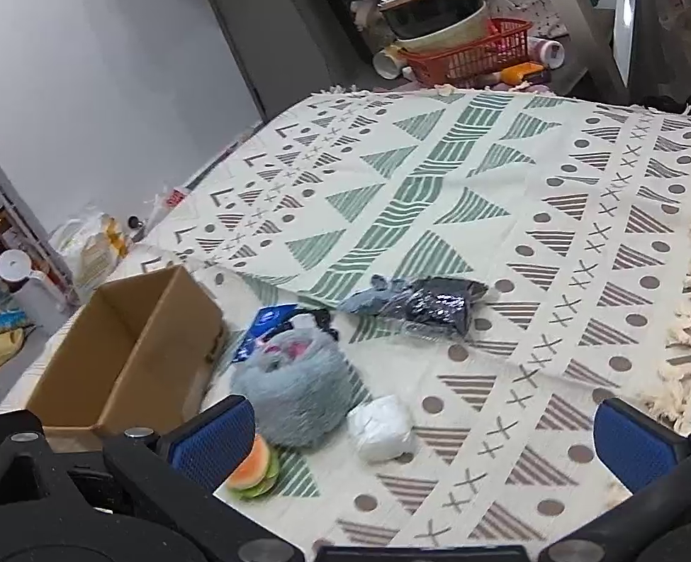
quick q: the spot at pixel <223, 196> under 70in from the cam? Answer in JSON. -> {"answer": true}
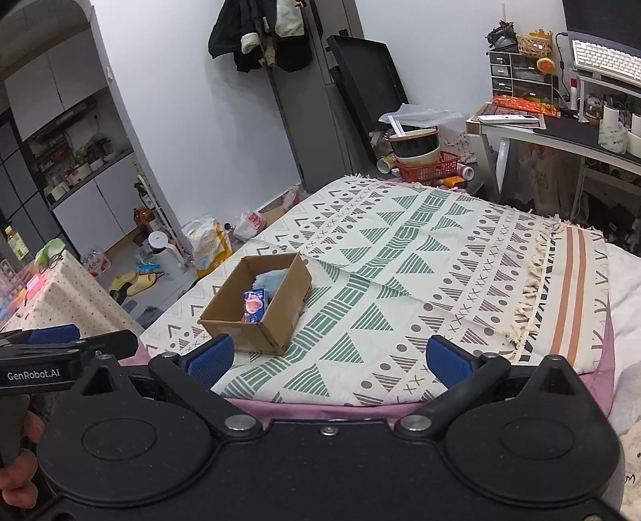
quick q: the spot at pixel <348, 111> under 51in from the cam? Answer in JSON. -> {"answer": true}
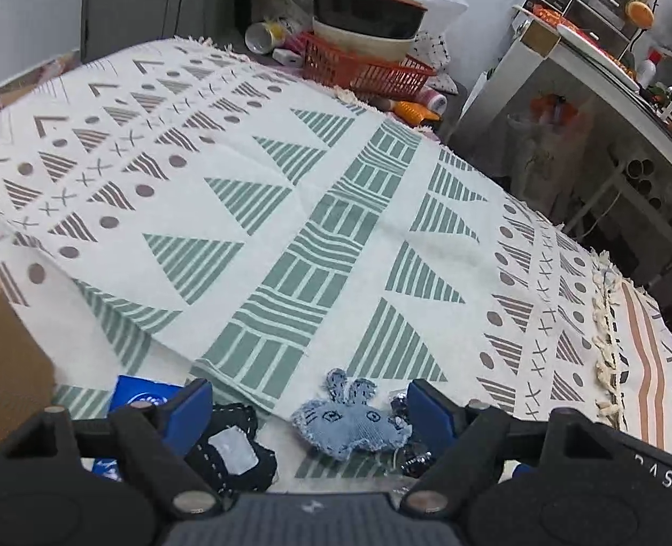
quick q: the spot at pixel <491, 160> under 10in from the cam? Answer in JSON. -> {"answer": false}
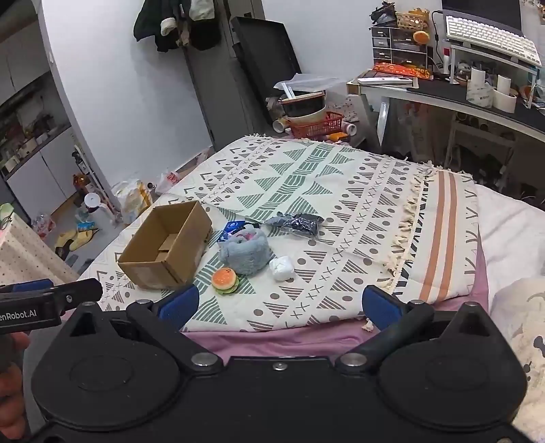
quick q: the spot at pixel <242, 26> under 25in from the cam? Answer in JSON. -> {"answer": false}
